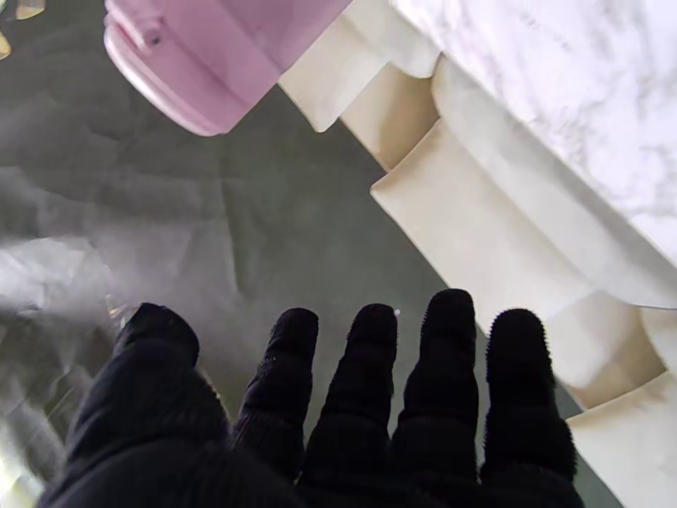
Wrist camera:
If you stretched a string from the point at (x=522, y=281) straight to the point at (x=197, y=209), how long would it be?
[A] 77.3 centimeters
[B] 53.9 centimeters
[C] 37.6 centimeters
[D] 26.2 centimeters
B
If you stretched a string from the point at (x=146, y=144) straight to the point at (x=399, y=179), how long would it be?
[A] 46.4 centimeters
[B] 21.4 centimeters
A
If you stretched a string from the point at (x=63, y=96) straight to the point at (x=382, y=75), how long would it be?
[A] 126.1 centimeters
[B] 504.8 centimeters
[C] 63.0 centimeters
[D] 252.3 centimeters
C
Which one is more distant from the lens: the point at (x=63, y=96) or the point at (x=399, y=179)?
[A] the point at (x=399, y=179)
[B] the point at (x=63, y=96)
B
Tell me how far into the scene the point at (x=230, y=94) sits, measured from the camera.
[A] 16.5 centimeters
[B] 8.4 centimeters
A
